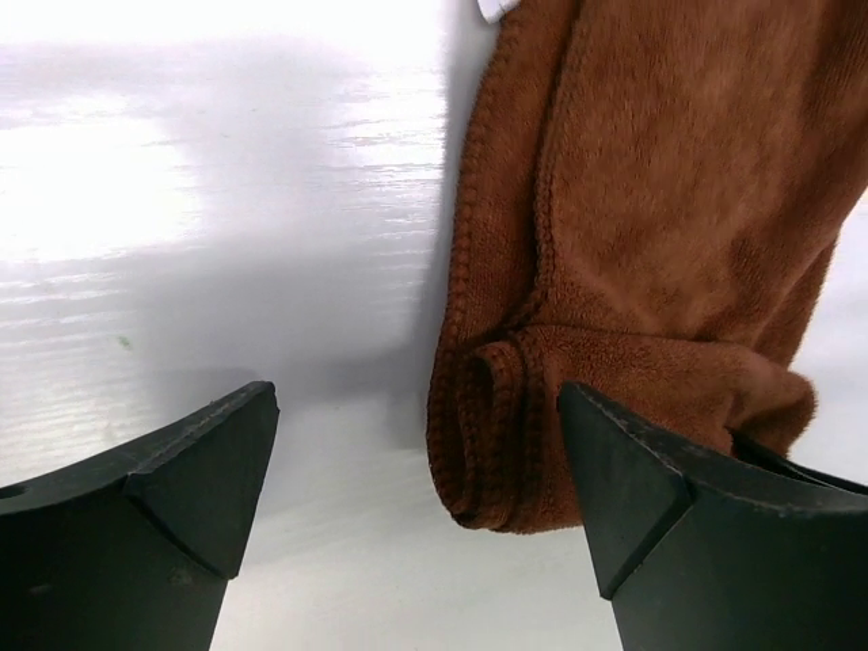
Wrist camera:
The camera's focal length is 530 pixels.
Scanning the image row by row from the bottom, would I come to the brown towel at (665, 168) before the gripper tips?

no

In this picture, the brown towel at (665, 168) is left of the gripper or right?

right

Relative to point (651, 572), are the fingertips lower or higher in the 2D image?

higher

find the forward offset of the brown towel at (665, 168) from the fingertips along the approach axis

6.5 centimeters

